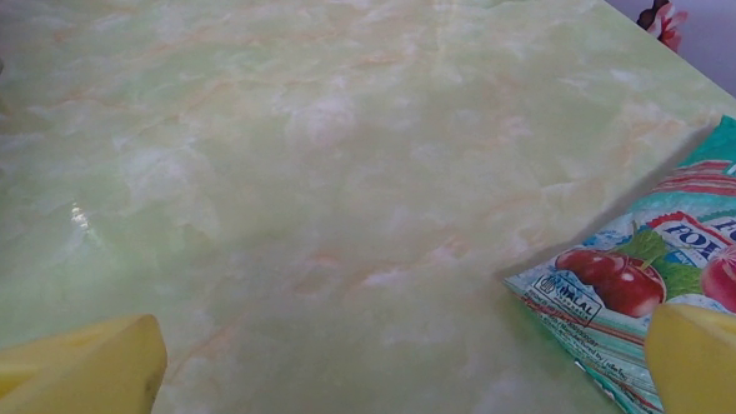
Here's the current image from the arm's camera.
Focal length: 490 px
The fingertips would draw even with the green candy packet located at (669, 268) after a forward move of 4.9 cm.
To line up with the green candy packet located at (669, 268), the gripper must shift right.
